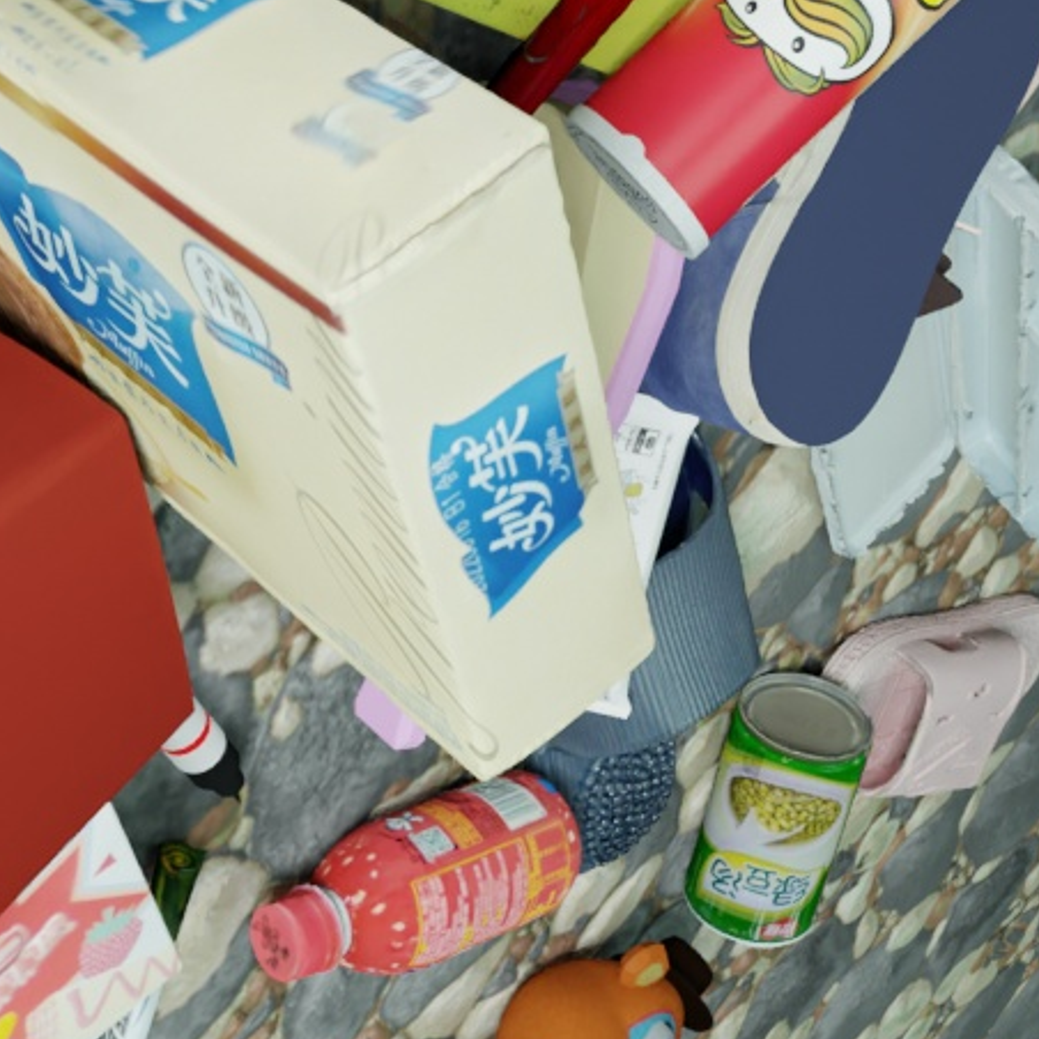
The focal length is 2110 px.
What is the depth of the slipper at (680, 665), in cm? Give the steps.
Edges: (695, 428), (583, 865)
Real span across the line of sight ≈ 17.9 cm
Span in pixels = √((695 − 583)² + (865 − 428)²) = 451 px
Depth = focal length × real span / span in pixels = 2110 × 17.9 / 451 = 83.7 cm
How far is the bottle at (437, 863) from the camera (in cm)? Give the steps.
Edges: (254, 953), (576, 824)
Real span across the line of sight ≈ 13.3 cm
Span in pixels = √((576 − 254)² + (953 − 824)²) = 347 px
Depth = focal length × real span / span in pixels = 2110 × 13.3 / 347 = 80.9 cm
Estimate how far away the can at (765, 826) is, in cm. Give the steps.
Edges: (816, 674), (738, 941)
Real span across the line of sight ≈ 13.3 cm
Span in pixels = √((816 − 738)² + (941 − 674)²) = 278 px
Depth = focal length × real span / span in pixels = 2110 × 13.3 / 278 = 100.9 cm
